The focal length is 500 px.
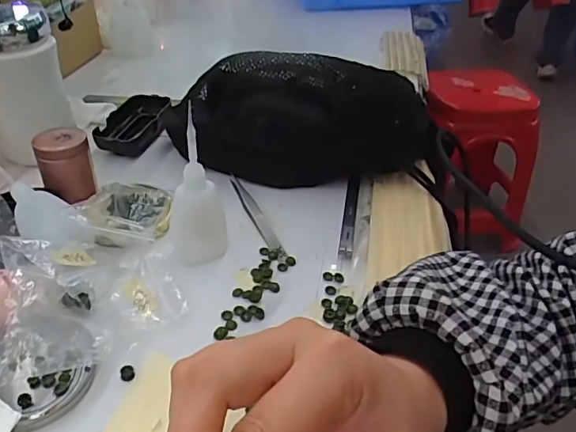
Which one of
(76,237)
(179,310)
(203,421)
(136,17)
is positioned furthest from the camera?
(136,17)

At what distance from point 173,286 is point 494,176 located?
170.7 cm

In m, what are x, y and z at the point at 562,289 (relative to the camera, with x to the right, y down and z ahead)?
(0.171, 0.046, 0.323)

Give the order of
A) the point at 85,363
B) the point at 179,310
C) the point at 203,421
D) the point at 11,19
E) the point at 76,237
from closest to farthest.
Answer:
the point at 203,421 → the point at 85,363 → the point at 179,310 → the point at 76,237 → the point at 11,19

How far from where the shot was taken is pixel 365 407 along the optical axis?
0.176 m

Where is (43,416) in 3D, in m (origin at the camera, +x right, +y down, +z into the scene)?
(-0.141, 0.116, 0.281)

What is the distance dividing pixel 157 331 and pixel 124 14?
60.5 centimetres

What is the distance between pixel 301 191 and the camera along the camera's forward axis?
480mm

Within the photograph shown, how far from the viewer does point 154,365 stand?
30.8 cm

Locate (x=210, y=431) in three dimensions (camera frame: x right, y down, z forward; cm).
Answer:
(-2.5, 7.0, 16.0)

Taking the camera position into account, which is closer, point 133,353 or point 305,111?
point 133,353

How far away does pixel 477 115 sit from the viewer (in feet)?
4.762

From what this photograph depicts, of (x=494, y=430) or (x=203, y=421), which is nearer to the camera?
(x=203, y=421)

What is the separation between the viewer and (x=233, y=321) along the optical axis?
1.129ft

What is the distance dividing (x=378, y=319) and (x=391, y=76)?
252 millimetres

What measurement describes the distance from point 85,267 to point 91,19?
541mm

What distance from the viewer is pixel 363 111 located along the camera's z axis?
450 millimetres

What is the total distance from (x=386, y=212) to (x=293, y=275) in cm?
11.7

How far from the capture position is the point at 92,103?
58.0 cm

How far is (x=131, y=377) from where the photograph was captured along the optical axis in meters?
0.303

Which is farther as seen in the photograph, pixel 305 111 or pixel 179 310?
pixel 305 111

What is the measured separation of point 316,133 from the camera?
460mm

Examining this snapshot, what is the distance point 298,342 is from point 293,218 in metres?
0.265
